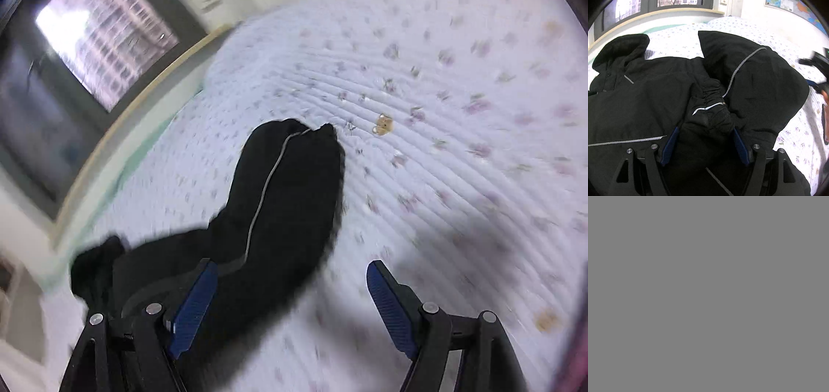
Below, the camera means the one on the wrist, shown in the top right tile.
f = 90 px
- Figure out whether the bed near <746, 28> or the black hooded jacket near <648, 98> is nearer the camera.
- The black hooded jacket.
- Is the distance from the camera to the white bedspread near <738, 28> smaller than the distance from the camera to the spot at pixel <767, 125>? Return a boolean.
- False
- The black hooded jacket near <648, 98> and the spot at pixel <659, 29>: distance (cm)?
- 64.7cm.
- Do you think the spot at pixel <694, 86> or the spot at pixel <724, 23> is closer to the camera?
- The spot at pixel <694, 86>.
